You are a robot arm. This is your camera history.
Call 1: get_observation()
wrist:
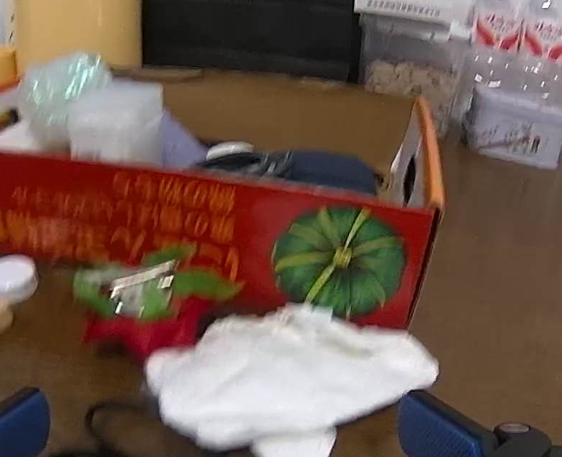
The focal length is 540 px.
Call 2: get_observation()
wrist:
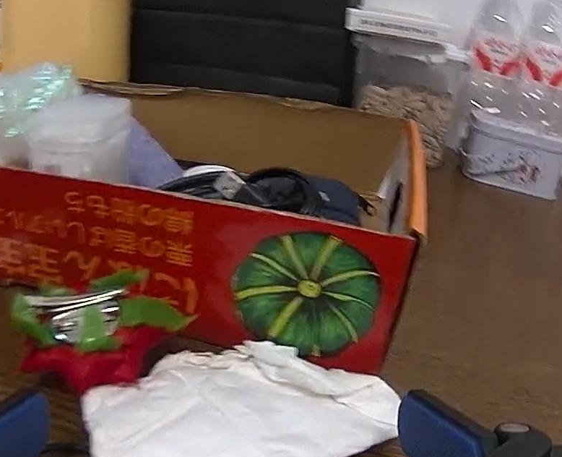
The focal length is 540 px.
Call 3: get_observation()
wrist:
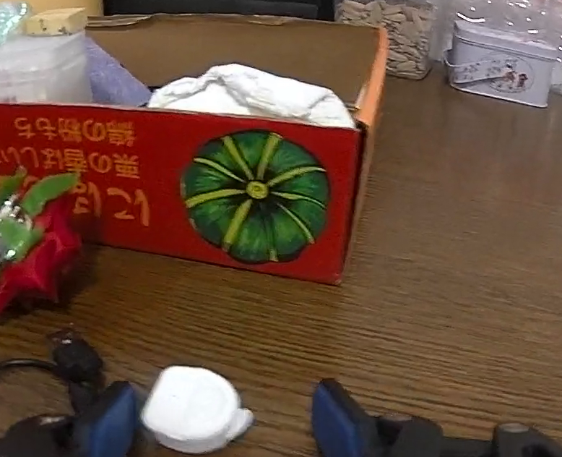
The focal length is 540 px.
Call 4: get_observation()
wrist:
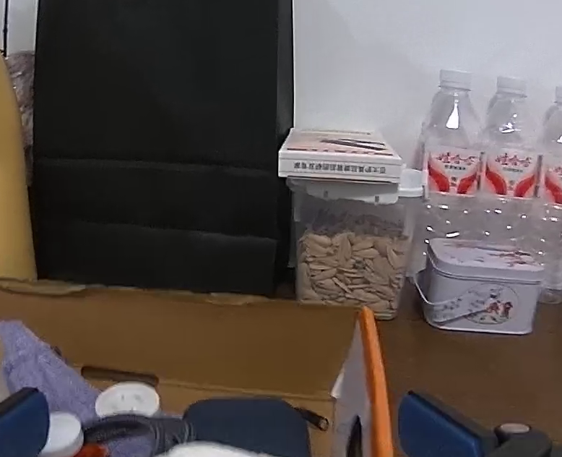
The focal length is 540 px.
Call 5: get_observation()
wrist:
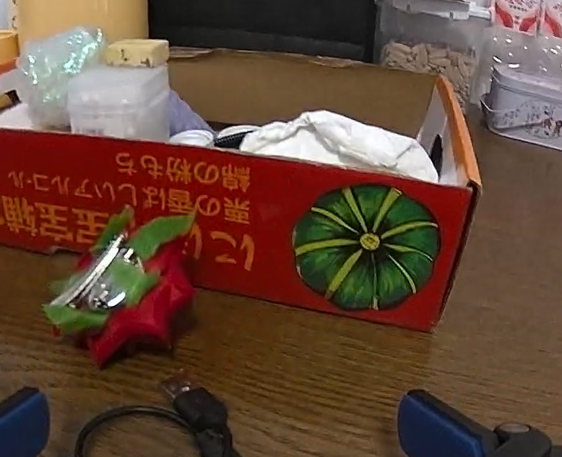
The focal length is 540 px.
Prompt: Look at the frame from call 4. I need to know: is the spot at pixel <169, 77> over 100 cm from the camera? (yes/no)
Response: no

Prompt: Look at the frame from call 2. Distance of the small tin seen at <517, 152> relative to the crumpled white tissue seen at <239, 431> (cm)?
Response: 45.1

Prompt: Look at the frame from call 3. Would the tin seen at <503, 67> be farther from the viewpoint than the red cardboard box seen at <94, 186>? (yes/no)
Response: yes

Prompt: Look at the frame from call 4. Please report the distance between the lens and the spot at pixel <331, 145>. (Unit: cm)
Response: 46.1

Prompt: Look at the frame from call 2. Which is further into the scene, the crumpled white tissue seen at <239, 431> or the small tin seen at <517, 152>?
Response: small tin

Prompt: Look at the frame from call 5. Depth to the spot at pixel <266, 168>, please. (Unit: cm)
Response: 20.9

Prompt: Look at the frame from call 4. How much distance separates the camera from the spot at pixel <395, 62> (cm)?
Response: 54.7

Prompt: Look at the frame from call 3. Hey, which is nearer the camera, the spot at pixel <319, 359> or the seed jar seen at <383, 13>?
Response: spot at pixel <319, 359>

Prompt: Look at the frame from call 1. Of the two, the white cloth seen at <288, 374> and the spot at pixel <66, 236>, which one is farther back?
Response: spot at pixel <66, 236>

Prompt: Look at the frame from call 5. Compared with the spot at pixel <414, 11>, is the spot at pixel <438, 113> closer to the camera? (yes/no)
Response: yes

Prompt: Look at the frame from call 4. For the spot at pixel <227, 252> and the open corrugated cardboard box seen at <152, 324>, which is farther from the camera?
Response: spot at pixel <227, 252>

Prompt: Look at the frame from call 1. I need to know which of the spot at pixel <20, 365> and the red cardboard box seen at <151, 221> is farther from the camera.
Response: red cardboard box seen at <151, 221>

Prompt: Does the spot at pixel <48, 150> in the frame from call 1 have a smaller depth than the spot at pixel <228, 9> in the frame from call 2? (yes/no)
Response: yes

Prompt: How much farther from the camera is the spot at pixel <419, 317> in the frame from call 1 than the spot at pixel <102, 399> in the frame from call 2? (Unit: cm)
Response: 10.1

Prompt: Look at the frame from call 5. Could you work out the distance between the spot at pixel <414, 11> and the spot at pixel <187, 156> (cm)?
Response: 37.5

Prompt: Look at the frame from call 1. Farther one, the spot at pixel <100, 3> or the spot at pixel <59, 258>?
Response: spot at pixel <100, 3>

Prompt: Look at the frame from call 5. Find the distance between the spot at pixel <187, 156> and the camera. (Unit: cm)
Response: 21.3

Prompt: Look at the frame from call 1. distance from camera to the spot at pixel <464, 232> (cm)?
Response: 37.1

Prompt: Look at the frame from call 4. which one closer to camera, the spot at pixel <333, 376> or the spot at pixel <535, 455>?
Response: spot at pixel <535, 455>

